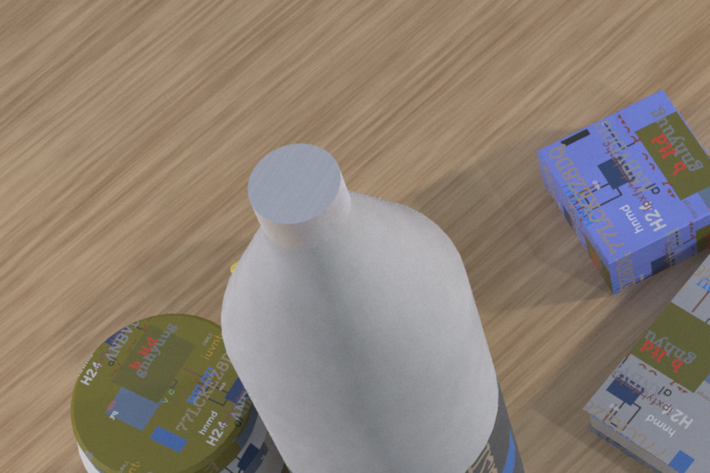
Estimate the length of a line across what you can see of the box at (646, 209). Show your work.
Physical span: about 7.9 cm
Edges: (601, 119), (674, 265)
Span in pixels = sqrt((674 - 601)^2 + (265 - 119)^2) = 163 px
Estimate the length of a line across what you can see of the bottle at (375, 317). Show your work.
Physical span: about 8.6 cm
Edges: (231, 360), (470, 289)
Span in pixels = sqrt((470 - 231)^2 + (360 - 289)^2) = 249 px
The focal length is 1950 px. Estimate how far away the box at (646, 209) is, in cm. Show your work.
Distance = focal length * physical span / span in pixels = 1950 * 7.9 / 163 = 94.5 cm
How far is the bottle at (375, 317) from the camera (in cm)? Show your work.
Distance = focal length * physical span / span in pixels = 1950 * 8.6 / 249 = 67.3 cm
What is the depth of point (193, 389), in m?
0.795
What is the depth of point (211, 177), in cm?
100.6
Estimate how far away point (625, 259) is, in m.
0.903
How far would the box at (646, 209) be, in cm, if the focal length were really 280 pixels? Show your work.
Distance = focal length * physical span / span in pixels = 280 * 7.9 / 163 = 13.6 cm
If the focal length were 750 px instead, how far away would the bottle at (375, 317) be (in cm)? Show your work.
Distance = focal length * physical span / span in pixels = 750 * 8.6 / 249 = 25.9 cm
